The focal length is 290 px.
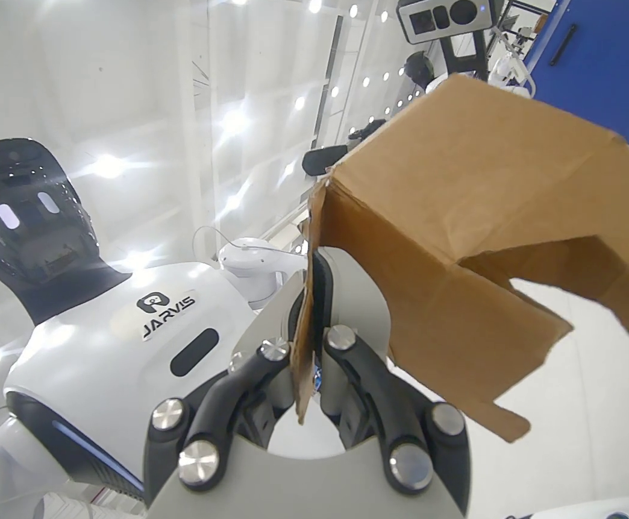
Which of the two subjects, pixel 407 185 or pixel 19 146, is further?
pixel 19 146

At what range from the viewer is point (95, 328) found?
0.993 ft

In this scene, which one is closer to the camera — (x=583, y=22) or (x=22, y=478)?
(x=22, y=478)

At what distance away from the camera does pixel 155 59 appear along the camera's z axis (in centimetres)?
337.8

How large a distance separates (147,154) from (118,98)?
28.25 inches

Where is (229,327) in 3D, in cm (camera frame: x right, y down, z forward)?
(-10.8, 9.3, 37.5)

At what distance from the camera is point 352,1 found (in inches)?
196.41

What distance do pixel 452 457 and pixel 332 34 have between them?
6.391 meters

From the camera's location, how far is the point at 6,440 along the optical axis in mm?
252

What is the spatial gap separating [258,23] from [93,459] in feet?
17.319

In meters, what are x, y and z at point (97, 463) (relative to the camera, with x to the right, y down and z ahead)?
(-0.227, 0.214, 0.268)

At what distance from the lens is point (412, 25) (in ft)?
0.733

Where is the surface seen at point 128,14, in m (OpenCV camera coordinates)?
(-2.009, -2.689, 2.985)

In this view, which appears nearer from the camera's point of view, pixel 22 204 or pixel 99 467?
pixel 99 467

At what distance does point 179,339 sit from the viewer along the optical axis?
1.048 ft

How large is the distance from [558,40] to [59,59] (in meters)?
4.104

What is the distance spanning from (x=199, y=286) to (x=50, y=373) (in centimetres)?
18.5

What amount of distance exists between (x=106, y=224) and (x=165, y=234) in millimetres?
874

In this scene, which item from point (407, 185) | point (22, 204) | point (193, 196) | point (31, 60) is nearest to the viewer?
point (407, 185)

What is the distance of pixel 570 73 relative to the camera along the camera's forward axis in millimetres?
1020

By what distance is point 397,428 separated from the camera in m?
0.062

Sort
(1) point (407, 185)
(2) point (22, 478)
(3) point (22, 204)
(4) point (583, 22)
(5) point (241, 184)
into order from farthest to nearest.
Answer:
(5) point (241, 184)
(4) point (583, 22)
(3) point (22, 204)
(2) point (22, 478)
(1) point (407, 185)

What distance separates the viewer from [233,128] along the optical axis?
462.4 cm
